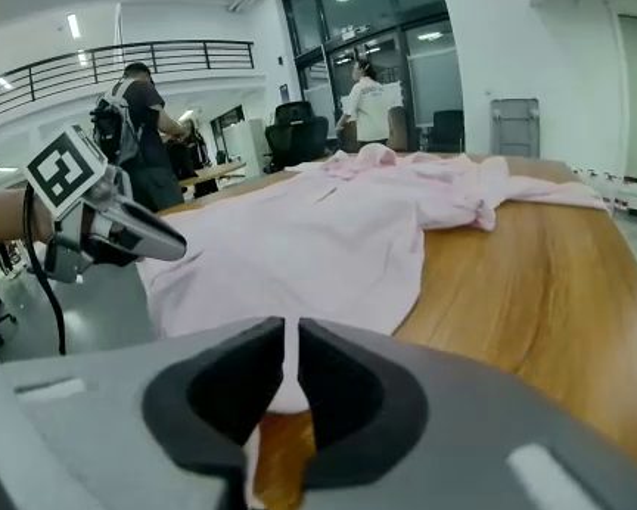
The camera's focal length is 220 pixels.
the spot at pixel <117, 217> depth value: 17.3 cm
3D dist the spot at pixel <418, 257> to the spot at pixel <117, 217>: 31.7 cm
the spot at pixel <131, 236> depth from viewpoint: 18.7 cm
the spot at pixel <418, 257>/the spot at pixel <438, 100> closer to camera: the spot at pixel <418, 257>
the spot at pixel <189, 50> distance to camera: 312.2 cm
distance from camera to the spot at pixel <448, 212>: 27.9 cm
the spot at pixel <294, 210> depth value: 42.1 cm
